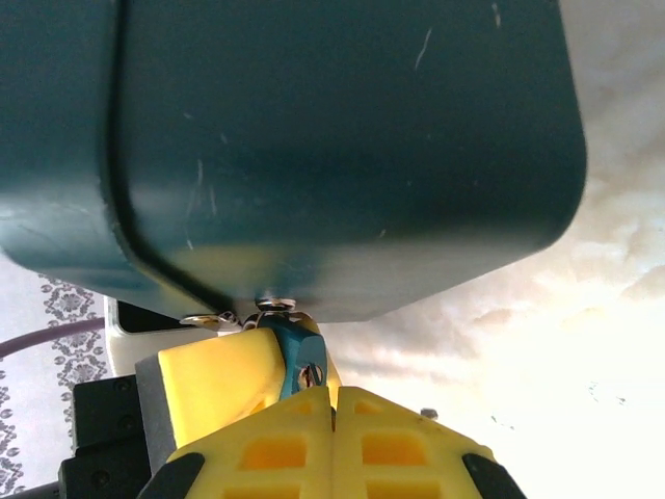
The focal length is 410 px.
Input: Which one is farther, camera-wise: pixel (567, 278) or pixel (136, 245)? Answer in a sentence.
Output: For pixel (567, 278) versus pixel (136, 245), the deeper object is pixel (567, 278).
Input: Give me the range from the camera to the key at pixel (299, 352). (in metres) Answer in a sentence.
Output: The key at pixel (299, 352) lies at roughly 0.112 m from the camera.
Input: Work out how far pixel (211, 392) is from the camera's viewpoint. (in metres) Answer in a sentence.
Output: From the lens, pixel (211, 392) is about 0.110 m away.
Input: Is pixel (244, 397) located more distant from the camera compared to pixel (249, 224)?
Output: Yes.
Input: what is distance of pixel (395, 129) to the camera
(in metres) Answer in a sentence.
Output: Measured from the camera, pixel (395, 129) is 0.056 m away.
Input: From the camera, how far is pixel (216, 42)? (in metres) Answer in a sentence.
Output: Seen from the camera, pixel (216, 42) lies at a depth of 0.055 m.
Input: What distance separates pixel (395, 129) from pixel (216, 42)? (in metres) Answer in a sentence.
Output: Pixel (216, 42) lies at a distance from pixel (395, 129) of about 0.027 m.
